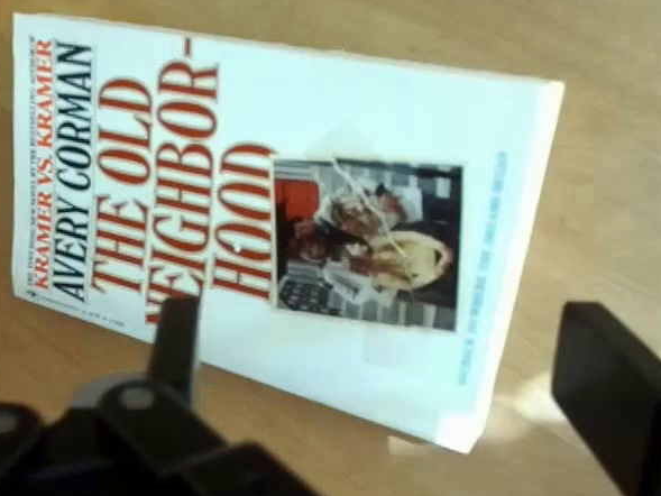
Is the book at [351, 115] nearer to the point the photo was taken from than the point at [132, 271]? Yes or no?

Yes.

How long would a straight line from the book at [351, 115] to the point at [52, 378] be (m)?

0.175 metres.

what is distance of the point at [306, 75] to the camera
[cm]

24.2 centimetres.

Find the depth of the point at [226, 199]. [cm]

26.0 centimetres.

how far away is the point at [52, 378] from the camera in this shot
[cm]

32.7 centimetres.

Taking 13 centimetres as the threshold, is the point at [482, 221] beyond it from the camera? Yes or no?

Yes.

